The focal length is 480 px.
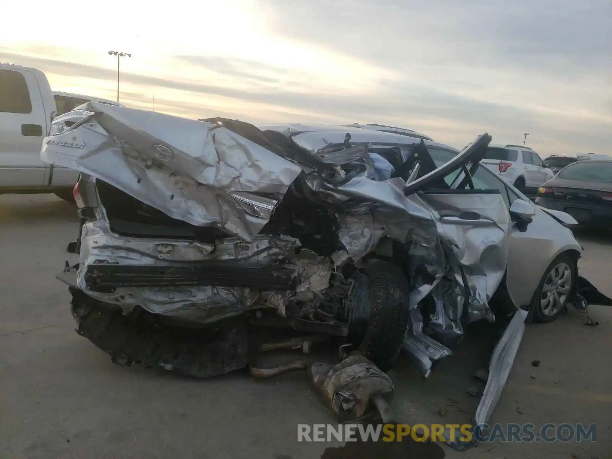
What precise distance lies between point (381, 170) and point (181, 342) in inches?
71.0

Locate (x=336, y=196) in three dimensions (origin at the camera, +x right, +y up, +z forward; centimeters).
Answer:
(19, 21, 296)

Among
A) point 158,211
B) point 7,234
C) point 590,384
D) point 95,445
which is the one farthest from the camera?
point 7,234

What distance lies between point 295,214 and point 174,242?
2.64 ft

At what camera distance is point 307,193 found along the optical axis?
2.98 metres

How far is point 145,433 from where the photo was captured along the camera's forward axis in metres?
2.50

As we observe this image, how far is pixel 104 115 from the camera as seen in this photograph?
2602mm

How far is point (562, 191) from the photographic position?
27.7 ft

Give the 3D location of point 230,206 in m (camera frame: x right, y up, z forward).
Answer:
(-0.44, 0.13, 2.79)

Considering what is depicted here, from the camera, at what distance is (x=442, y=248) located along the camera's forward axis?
129 inches

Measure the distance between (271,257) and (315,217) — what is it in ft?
1.44

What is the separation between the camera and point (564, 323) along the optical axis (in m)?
4.50

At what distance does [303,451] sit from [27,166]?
5.88 meters

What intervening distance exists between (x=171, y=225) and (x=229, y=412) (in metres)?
1.13

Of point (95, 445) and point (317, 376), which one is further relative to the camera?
point (317, 376)

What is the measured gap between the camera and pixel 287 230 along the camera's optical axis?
3.12 meters

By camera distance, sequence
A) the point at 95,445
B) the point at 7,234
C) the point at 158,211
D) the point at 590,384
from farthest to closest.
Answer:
the point at 7,234 → the point at 590,384 → the point at 158,211 → the point at 95,445

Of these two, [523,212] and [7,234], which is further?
[7,234]

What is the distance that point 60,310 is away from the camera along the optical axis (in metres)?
3.98

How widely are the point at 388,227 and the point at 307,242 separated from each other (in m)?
0.56

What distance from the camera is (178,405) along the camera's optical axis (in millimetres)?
2775

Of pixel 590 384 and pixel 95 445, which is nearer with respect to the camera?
pixel 95 445

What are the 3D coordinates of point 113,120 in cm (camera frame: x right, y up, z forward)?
(-104, 59, 260)
